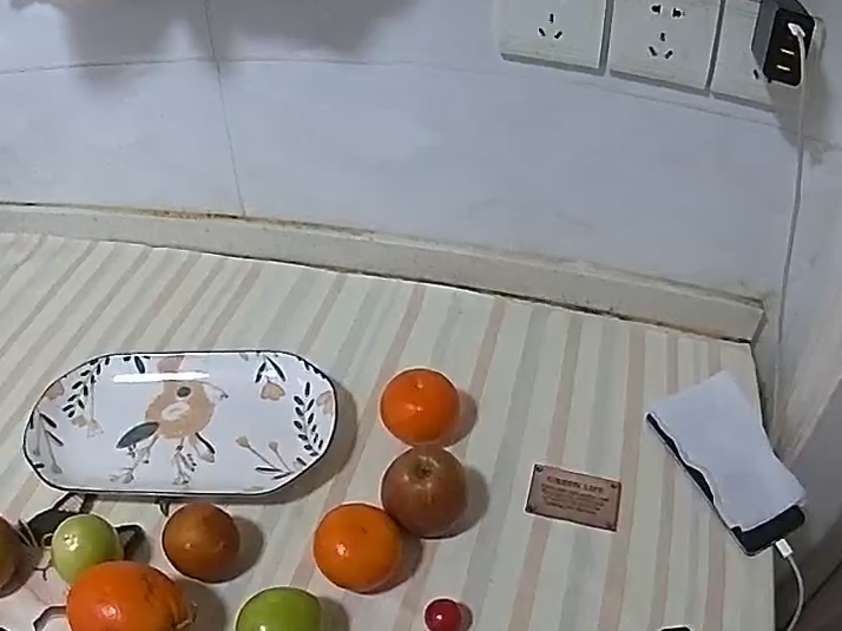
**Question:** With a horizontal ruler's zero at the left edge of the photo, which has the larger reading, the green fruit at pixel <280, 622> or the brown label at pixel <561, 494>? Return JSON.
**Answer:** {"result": "the brown label"}

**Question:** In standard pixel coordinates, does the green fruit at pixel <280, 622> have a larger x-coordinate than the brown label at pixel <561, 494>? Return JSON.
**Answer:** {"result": "no"}

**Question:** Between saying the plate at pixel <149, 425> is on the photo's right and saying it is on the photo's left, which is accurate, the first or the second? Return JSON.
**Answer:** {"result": "the second"}

